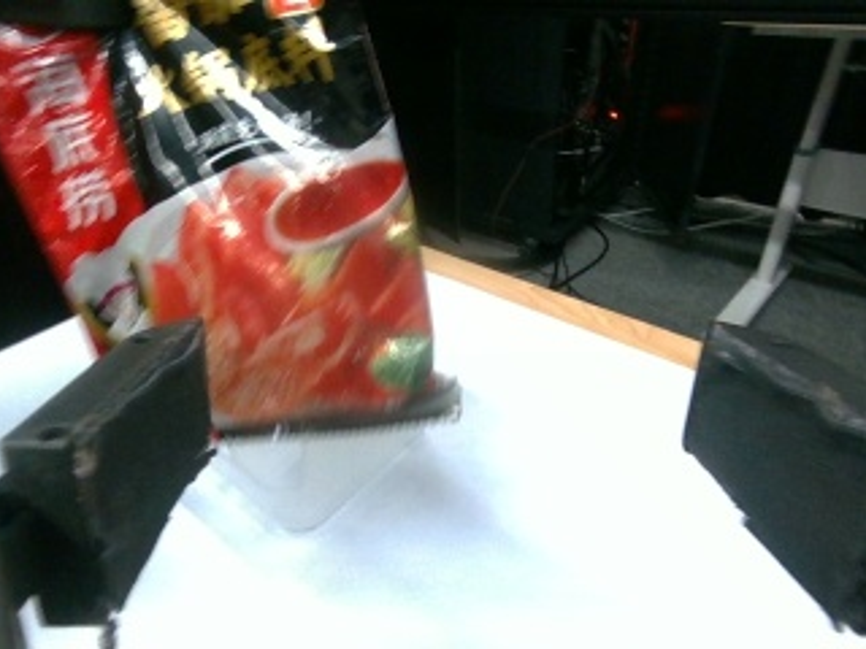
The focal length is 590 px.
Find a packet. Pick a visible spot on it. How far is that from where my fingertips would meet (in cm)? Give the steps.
Where the fingertips would meet: pixel (435, 358), depth ≈ 11.2 cm
Packet: pixel (193, 133), depth ≈ 19.8 cm
Ahead = object depth − fingertip depth = 19.8 − 11.2 = 8.6 cm
Right of the fingertips ≈ -7.5 cm
Down from the fingertips ≈ -7.1 cm
Straight-line distance = √(ahead² + right² + down²) = √(8.6² + (-7.5)² + (-7.1)²) = 13.4 cm
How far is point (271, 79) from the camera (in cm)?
19.3
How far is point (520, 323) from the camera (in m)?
0.53
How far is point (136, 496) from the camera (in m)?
0.07
